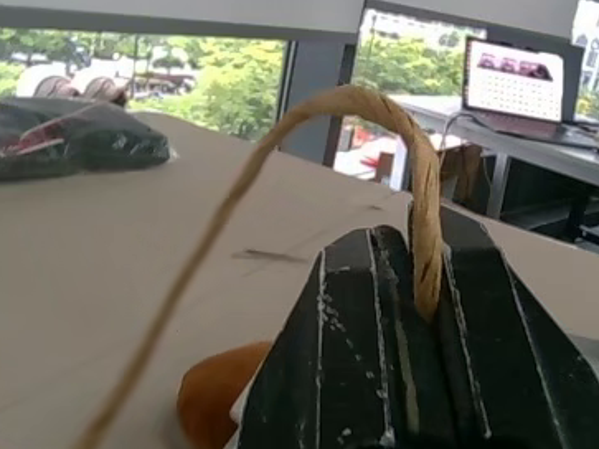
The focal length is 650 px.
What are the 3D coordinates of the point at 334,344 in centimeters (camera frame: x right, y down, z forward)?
(0.4, 1.2, 6.4)

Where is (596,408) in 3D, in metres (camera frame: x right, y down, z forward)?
(0.028, 0.017, 0.059)

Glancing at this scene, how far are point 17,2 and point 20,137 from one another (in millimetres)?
452

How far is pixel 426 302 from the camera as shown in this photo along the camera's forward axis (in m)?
0.070

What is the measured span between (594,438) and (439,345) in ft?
0.055

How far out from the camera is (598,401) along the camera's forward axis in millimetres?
60

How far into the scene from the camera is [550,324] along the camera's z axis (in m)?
0.066

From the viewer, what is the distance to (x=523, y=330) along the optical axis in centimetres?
6.4

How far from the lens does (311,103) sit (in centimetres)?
10.1

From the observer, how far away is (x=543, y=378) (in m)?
0.060

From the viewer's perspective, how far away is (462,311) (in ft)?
0.217

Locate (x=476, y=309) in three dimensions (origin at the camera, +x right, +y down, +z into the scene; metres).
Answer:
(0.018, 0.009, 0.066)

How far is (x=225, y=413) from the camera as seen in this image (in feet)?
0.901

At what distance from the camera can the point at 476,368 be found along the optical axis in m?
0.061

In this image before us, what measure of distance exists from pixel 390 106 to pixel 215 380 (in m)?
0.226
